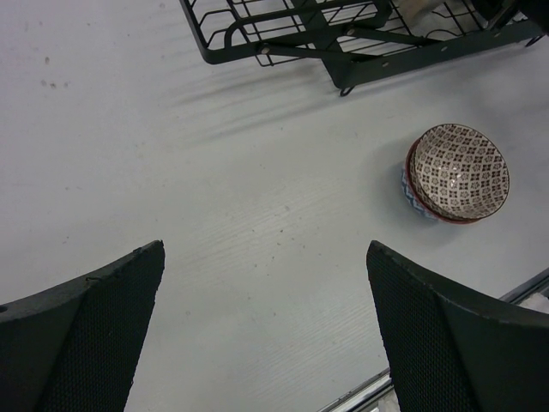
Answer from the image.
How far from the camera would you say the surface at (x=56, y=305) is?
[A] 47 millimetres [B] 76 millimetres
B
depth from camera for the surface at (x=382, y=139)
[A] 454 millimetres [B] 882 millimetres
A
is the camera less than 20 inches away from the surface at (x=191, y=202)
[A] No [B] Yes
B
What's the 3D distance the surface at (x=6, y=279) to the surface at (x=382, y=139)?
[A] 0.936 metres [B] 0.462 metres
B
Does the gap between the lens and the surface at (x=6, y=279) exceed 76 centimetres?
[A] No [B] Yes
A
